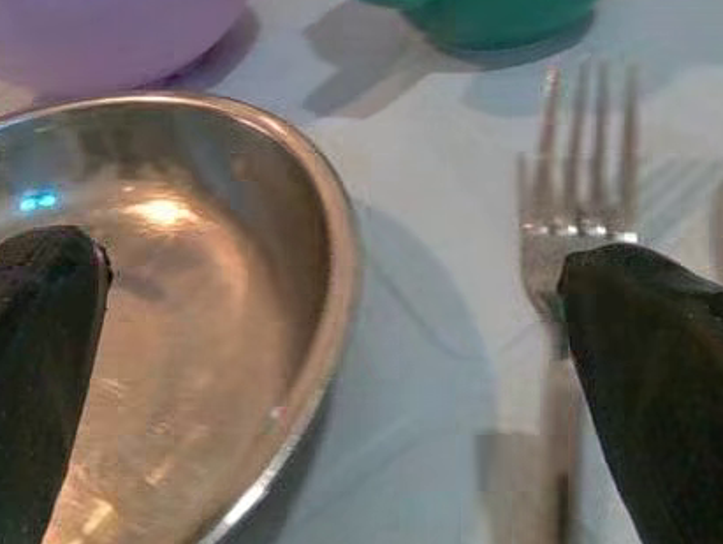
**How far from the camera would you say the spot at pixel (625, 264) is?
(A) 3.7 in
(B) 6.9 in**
A

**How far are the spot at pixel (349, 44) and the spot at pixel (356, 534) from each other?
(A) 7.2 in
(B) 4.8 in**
A

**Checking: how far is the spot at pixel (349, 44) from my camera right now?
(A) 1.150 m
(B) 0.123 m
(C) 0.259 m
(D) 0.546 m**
C

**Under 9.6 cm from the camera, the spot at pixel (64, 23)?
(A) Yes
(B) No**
B

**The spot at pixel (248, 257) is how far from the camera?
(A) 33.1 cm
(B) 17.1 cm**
B

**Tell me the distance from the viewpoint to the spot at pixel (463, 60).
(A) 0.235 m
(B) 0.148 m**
A

